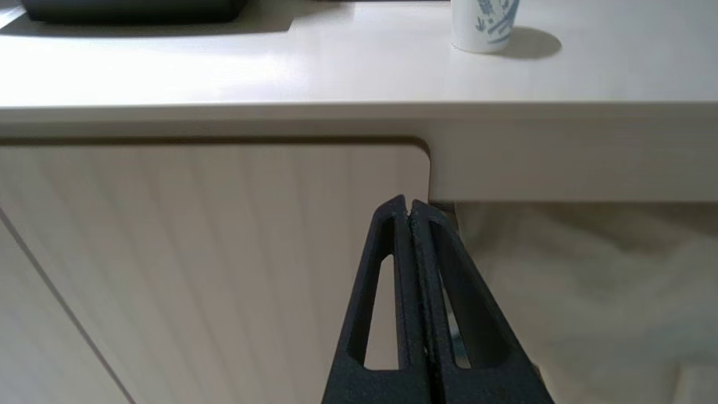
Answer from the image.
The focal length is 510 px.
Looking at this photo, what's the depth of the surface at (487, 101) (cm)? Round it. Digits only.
40
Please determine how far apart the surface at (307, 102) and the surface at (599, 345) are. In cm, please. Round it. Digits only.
58
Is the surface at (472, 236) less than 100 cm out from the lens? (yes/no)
yes
